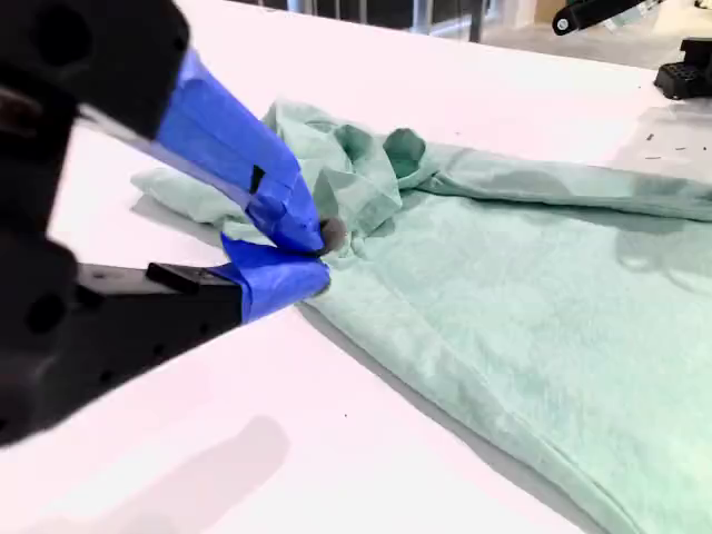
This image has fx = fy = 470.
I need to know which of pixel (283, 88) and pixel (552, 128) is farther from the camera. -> Pixel (283, 88)
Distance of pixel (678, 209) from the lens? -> 257 mm
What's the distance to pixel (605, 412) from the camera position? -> 164 mm
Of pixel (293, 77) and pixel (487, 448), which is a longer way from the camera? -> Pixel (293, 77)
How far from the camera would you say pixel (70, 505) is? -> 140 mm
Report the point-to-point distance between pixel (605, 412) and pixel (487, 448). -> 44 mm
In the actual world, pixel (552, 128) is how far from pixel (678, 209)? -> 148 mm
